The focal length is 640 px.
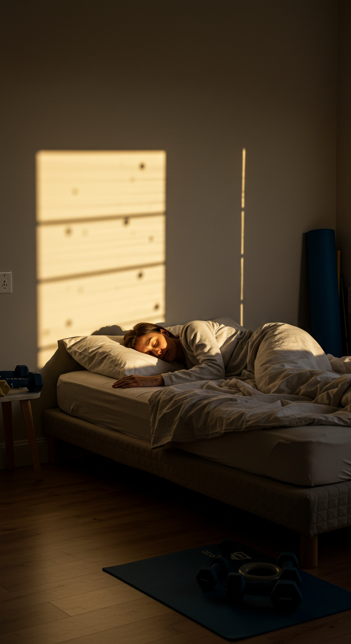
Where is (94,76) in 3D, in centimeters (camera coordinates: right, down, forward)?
(-45, -136, 355)

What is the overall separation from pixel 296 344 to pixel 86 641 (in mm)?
1699

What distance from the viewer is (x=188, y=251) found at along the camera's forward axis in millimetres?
3955

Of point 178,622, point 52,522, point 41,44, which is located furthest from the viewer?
point 41,44

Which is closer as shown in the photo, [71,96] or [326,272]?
[71,96]

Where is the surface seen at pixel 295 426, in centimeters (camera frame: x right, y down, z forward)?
(42, 36, 223)

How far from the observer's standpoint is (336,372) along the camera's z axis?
10.5 ft

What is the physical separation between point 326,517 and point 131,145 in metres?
2.42

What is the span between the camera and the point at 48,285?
11.4 feet

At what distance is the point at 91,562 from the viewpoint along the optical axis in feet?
7.27

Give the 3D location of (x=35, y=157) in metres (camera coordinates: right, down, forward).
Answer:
(-0.74, -0.87, 3.39)

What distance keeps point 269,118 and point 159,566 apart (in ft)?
10.2

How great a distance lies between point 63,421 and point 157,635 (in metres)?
1.75

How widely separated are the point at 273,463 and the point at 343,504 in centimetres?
27

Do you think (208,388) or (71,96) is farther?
(71,96)

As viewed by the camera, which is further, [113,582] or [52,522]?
[52,522]

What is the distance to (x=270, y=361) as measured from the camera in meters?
2.92

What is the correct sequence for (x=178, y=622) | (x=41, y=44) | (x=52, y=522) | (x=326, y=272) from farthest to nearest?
(x=326, y=272), (x=41, y=44), (x=52, y=522), (x=178, y=622)

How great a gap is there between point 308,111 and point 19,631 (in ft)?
12.6

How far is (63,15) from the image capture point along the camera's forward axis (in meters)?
3.44

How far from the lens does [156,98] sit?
3785mm

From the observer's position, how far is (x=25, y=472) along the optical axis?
335cm

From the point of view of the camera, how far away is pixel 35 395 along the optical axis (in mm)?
3111
